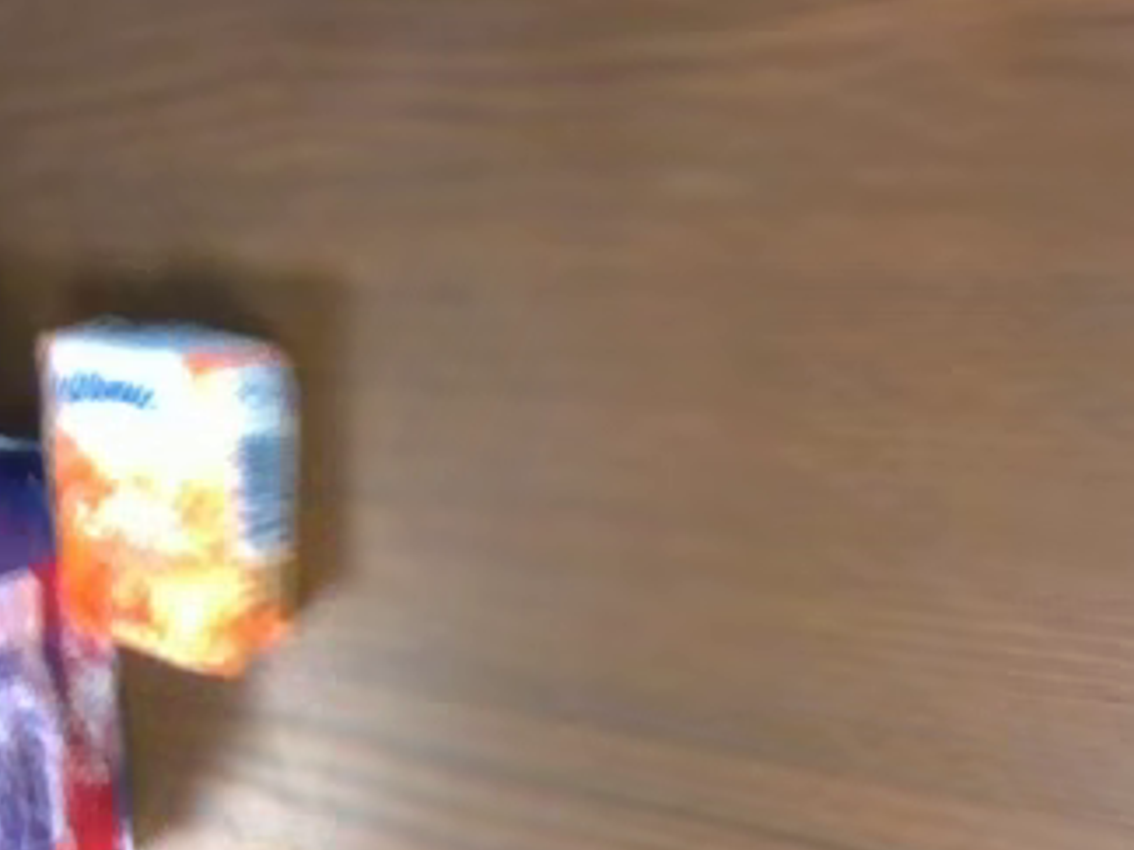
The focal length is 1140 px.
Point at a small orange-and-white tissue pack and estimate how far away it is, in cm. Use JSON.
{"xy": [166, 397], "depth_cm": 24.8}
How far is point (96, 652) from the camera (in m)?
0.298
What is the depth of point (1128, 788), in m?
0.204
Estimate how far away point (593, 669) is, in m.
0.247
